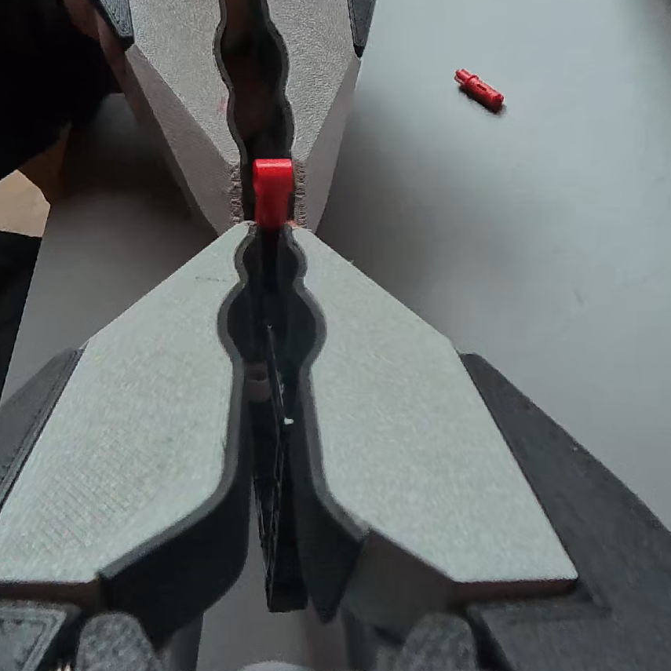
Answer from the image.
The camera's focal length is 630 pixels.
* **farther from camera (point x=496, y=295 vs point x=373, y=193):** point x=373, y=193
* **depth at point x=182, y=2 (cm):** 16
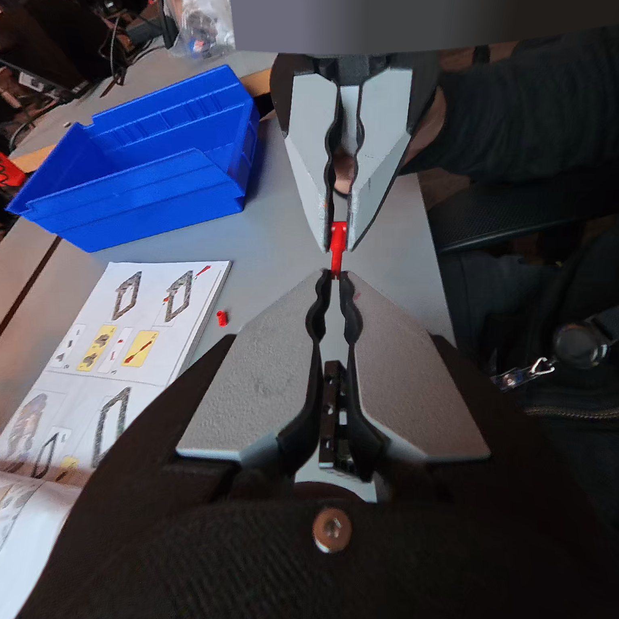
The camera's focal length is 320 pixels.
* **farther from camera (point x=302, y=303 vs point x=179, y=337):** point x=179, y=337
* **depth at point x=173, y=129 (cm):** 54
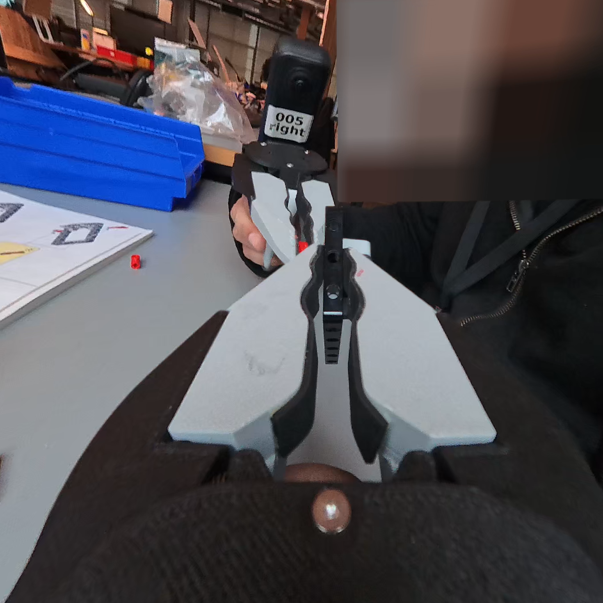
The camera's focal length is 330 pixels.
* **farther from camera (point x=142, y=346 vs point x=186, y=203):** point x=186, y=203
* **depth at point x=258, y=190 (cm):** 24
